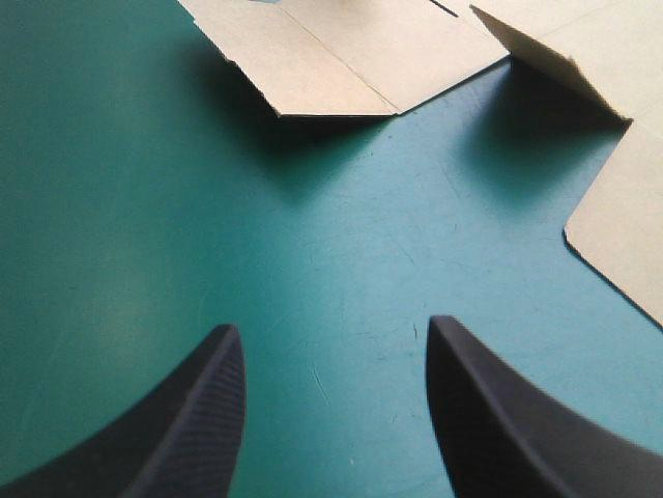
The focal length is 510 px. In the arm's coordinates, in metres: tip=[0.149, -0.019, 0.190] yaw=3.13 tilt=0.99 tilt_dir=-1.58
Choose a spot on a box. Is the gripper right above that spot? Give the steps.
Box: pixel (342, 51)
Spot straight below the gripper: (336, 470)
Error right in the picture ≈ 0.015 m
Error up in the picture ≈ 0.299 m
Picture right, in the arm's axes = (cos(yaw), sin(yaw)) = (cos(3.13), sin(3.13)) = (-1.000, 0.012)
Picture up, in the arm's axes = (-sin(yaw), cos(yaw)) = (-0.012, -1.000)
Move = error right × picture right + error up × picture up = 0.015 × (-1.000, 0.012) + 0.299 × (-0.012, -1.000) = (-0.019, -0.299) m
New position = tip + move = (0.149, -0.019) + (-0.019, -0.299) = (0.130, -0.318) m
Distance to move = √((-0.019)² + (-0.299)²) = 0.300 m
Lined up (within 0.02 m)? 0.300 ≥ 0.02, so no
